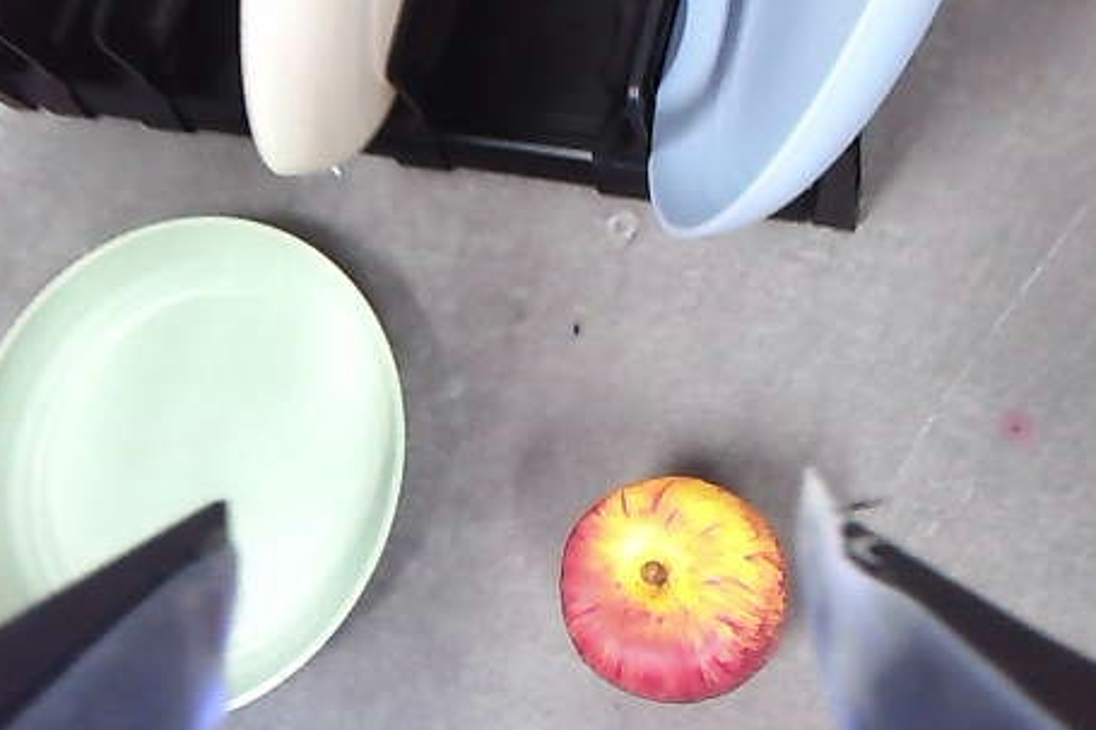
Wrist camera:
### Could a parallel gripper set to 15 cm close around the apple?
(A) No
(B) Yes
B

### What is the depth value of the apple?
(A) 159.3 cm
(B) 94.1 cm
(C) 32.8 cm
(D) 55.6 cm
C

